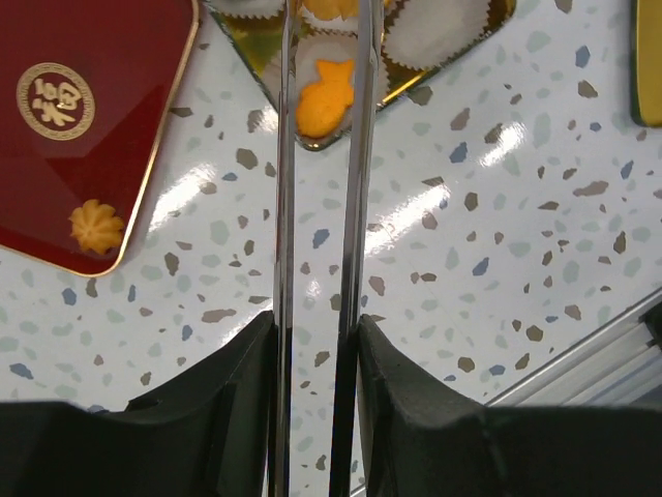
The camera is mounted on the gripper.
**Question:** Which lateral direction in the image, right or left, should the glossy red gold-rimmed tray seen at [93, 67] be shifted to align with the gripper?
**Answer:** right

**Question:** In this gripper-camera shot, is the orange flower-shaped cookie seen at [97, 228] positioned within 0.46 metres of the fingertips, measured point to point?
**Answer:** Yes

**Question:** As seen in the frame, should the orange flower-shaped cookie seen at [97, 228] be carried up or down to reach the glossy red gold-rimmed tray seen at [93, 67]?
**Answer:** up

